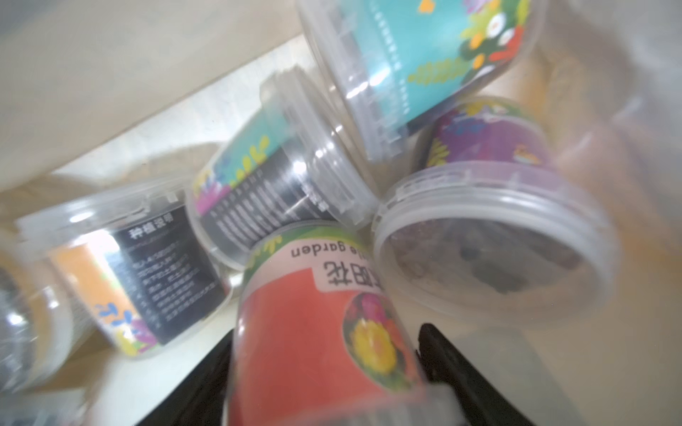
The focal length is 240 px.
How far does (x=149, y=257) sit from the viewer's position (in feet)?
0.347

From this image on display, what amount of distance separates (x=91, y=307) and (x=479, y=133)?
0.565 ft

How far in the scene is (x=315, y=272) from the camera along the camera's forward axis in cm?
7.5

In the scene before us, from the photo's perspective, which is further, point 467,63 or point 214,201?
point 214,201

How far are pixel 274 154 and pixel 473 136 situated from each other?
7.6cm

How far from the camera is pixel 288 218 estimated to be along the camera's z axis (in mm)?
98

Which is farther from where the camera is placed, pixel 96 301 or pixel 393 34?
pixel 96 301

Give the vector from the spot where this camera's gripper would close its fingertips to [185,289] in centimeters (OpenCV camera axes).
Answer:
(-7.3, -1.3, 2.2)

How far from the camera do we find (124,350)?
0.360 feet

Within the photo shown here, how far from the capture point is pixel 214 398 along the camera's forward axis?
0.071m

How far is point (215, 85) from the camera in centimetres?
11.8

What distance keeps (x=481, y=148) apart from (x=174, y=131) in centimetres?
14.3

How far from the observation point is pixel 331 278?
7.4cm

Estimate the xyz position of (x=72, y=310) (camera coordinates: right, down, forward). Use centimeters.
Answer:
(-11.6, 4.3, 10.6)

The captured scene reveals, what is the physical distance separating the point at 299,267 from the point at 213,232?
5.0 cm

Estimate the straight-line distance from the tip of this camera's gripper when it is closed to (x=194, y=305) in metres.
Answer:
0.075

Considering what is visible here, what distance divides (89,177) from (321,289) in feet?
0.466

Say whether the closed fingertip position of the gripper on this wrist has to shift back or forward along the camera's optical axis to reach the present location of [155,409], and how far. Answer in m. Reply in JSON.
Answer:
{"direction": "back", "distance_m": 0.035}

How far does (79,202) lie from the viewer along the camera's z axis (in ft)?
0.314

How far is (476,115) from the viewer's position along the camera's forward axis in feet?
0.324

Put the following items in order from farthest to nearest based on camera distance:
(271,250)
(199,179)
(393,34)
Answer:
(199,179), (271,250), (393,34)

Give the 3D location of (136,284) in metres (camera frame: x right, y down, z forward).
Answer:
(-0.086, 0.031, 0.103)

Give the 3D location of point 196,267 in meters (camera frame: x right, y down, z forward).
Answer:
(-0.069, 0.028, 0.121)

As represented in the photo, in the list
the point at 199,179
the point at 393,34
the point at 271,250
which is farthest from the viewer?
the point at 199,179

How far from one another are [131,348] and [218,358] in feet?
0.216

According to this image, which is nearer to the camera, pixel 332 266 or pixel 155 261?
pixel 332 266

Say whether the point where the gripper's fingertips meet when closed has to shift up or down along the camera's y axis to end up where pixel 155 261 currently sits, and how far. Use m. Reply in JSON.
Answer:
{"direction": "up", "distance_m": 0.028}
